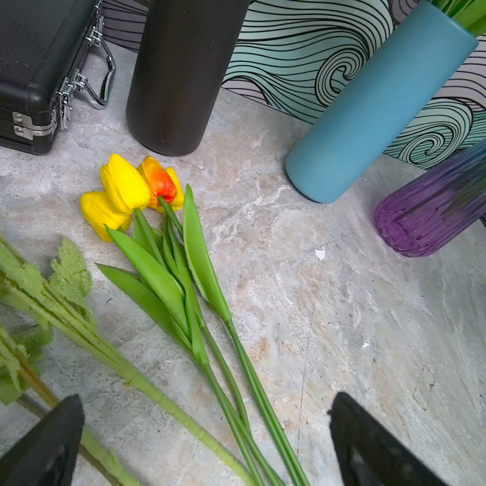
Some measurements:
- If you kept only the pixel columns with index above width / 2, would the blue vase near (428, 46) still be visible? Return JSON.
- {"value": "yes"}
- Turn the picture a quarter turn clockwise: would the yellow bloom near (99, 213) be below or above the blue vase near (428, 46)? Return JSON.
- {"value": "above"}
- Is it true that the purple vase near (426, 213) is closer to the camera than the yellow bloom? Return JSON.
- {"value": "no"}
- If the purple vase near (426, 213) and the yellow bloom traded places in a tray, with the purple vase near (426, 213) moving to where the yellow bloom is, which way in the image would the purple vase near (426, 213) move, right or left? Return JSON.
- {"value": "left"}
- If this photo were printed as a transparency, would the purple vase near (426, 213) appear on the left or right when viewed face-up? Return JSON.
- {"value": "right"}
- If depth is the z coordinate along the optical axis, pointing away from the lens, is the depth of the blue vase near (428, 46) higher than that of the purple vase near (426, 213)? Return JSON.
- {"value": "no"}
